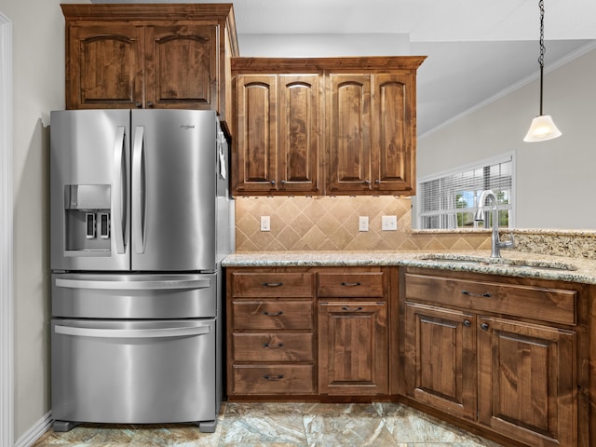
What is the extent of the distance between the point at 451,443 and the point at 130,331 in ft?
6.05

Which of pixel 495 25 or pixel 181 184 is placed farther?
pixel 495 25

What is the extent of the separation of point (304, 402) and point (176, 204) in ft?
4.93

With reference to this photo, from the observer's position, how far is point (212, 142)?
6.46 ft

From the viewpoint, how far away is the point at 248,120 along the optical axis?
2596mm

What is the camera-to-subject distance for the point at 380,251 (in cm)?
281

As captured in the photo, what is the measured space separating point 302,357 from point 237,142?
5.19ft

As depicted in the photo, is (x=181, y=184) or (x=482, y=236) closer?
(x=181, y=184)

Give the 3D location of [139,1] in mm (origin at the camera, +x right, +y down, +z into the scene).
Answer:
(-1169, -1636, 2555)

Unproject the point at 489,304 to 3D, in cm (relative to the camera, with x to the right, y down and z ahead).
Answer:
(101, 42, 182)

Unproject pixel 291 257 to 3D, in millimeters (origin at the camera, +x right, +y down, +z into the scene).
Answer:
(-48, 233, 2373)

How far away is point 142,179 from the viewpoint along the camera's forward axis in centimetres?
191

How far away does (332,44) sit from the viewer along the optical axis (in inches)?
115

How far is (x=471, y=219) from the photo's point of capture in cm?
488

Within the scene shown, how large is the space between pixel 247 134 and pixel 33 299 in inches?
65.7

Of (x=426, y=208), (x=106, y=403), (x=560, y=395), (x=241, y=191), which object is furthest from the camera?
(x=426, y=208)

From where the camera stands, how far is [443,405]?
201cm

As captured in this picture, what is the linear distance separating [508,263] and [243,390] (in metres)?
1.79

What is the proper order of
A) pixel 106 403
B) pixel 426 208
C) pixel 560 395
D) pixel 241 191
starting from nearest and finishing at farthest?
pixel 560 395 < pixel 106 403 < pixel 241 191 < pixel 426 208

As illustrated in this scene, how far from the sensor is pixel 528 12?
8.83 ft

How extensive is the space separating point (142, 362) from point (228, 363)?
52 cm

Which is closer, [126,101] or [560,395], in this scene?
[560,395]

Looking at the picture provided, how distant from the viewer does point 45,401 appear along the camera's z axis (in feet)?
6.51
